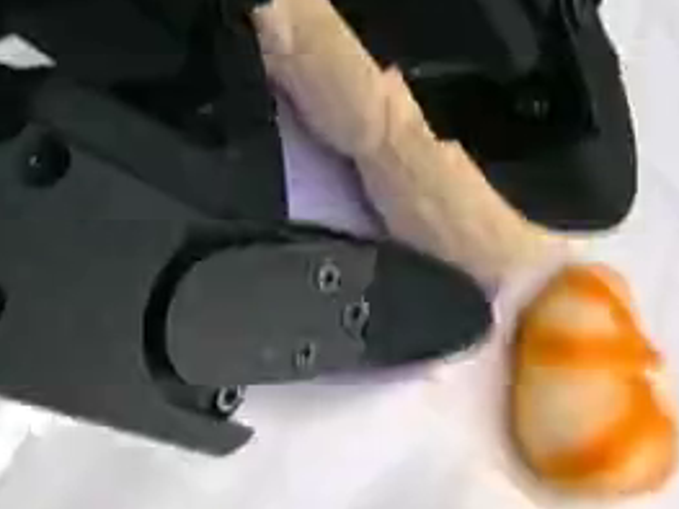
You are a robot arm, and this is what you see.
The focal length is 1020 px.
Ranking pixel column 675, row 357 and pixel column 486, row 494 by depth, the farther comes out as pixel column 675, row 357.
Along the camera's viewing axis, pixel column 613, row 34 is 52 cm out.
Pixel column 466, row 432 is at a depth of 43 cm.
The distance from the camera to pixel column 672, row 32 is 56 cm.
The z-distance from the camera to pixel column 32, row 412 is 31 cm.
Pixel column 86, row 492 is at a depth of 32 cm.
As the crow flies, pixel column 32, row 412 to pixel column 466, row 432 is 18 cm.
